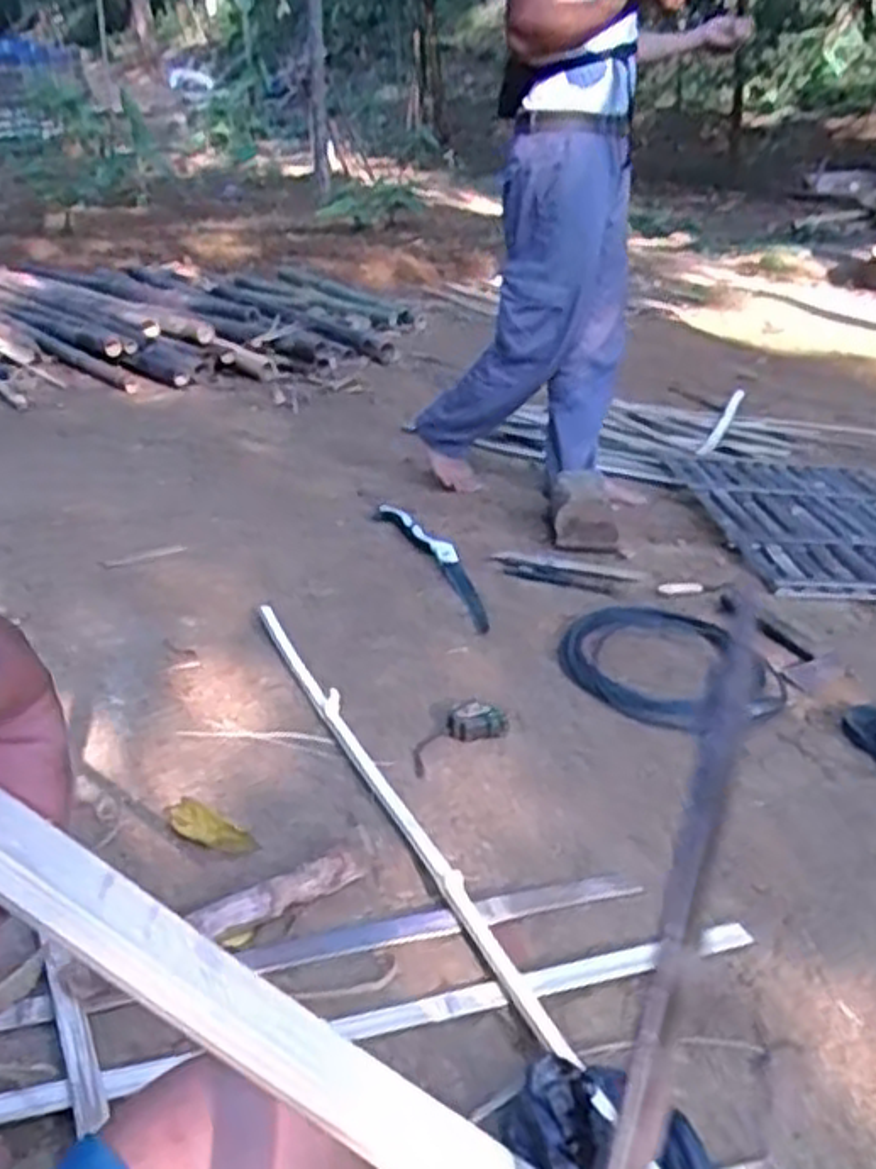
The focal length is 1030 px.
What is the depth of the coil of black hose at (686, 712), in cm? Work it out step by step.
Opposite edges: (556, 650), (786, 693)
Actual span ≈ 40.0 cm
Span in pixels = √((786 - 556)² + (693 - 650)²) = 234 px
Depth = focal length × actual span / span in pixels = 1030 × 40.0 / 234 = 176.1 cm
